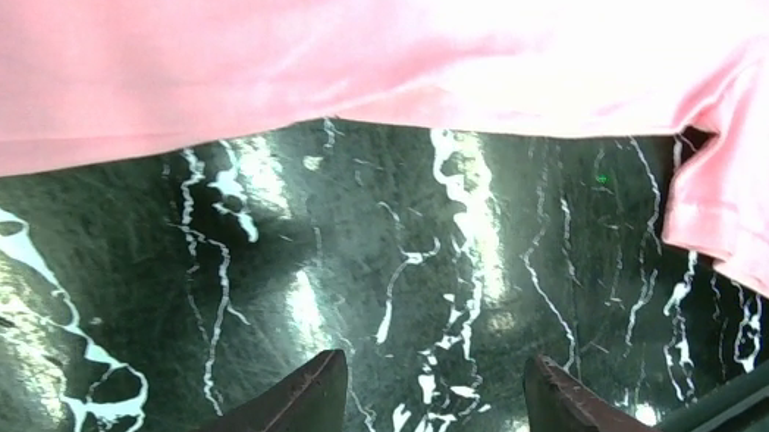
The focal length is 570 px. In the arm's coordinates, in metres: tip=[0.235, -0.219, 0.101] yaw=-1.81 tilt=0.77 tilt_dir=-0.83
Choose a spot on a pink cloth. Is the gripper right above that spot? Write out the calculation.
Pink cloth: pixel (119, 49)
Where the gripper would land: (327, 295)
Offset right in the picture ≈ -0.064 m
Offset up in the picture ≈ 0.085 m
Picture right, in the arm's axes = (cos(yaw), sin(yaw)) = (cos(-1.81), sin(-1.81)) = (-0.237, -0.972)
Picture up, in the arm's axes = (-sin(yaw), cos(yaw)) = (0.972, -0.237)
Move = offset right · picture right + offset up · picture up = -0.064 · (-0.237, -0.972) + 0.085 · (0.972, -0.237) = (0.098, 0.042) m
Target = tip + move = (0.235, -0.219) + (0.098, 0.042) = (0.333, -0.177) m
Length of the move = √(0.098² + 0.042²) = 0.107 m
Lined up (within 0.02 m)? 0.107 ≥ 0.02, so no
